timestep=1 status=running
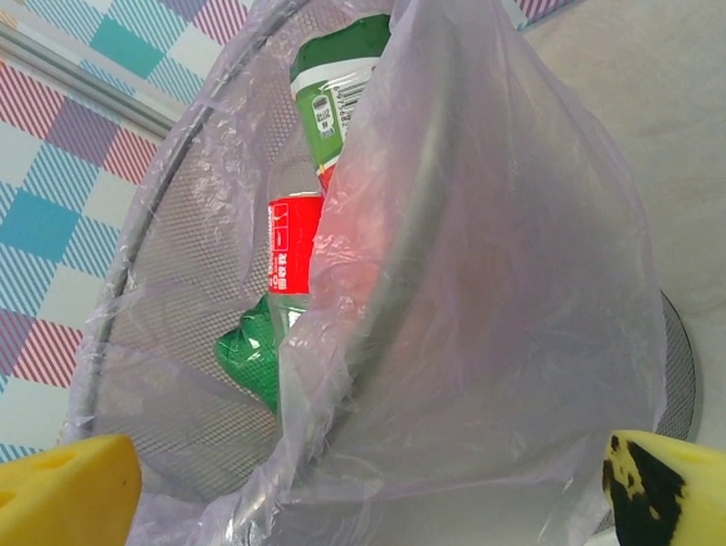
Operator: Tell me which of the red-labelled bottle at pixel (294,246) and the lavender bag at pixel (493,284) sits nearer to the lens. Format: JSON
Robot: {"answer": "lavender bag"}
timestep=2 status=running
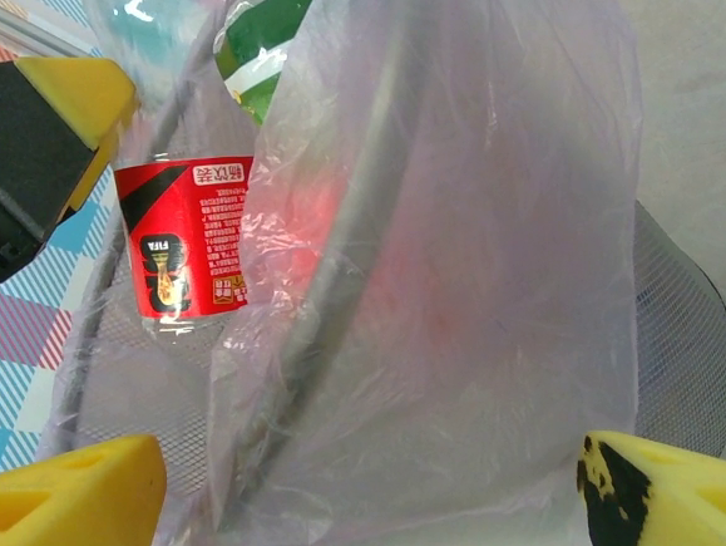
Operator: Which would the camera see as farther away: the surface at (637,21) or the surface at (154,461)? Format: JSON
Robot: {"answer": "surface at (637,21)"}
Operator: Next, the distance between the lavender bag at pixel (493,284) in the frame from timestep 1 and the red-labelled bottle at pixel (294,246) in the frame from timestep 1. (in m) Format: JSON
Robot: {"answer_m": 0.130}
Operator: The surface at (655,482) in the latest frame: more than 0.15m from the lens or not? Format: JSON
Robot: {"answer": false}
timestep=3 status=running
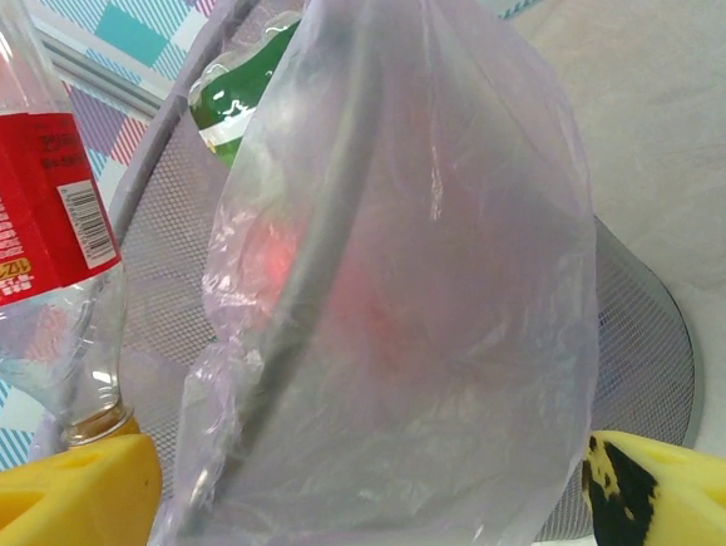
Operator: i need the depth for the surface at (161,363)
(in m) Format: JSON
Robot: {"answer_m": 0.276}
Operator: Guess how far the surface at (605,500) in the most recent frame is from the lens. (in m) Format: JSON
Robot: {"answer_m": 0.086}
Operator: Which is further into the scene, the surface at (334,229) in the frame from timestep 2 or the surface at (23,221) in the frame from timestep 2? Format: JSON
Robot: {"answer": "surface at (23,221) in the frame from timestep 2"}
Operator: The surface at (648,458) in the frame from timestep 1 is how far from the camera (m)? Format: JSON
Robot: {"answer_m": 0.079}
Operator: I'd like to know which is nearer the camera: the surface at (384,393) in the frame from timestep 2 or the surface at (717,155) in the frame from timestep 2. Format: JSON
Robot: {"answer": "surface at (384,393) in the frame from timestep 2"}
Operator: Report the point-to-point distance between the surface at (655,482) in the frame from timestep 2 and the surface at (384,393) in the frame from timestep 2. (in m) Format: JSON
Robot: {"answer_m": 0.042}
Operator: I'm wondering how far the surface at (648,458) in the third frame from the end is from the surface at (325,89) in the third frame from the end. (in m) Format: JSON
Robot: {"answer_m": 0.147}
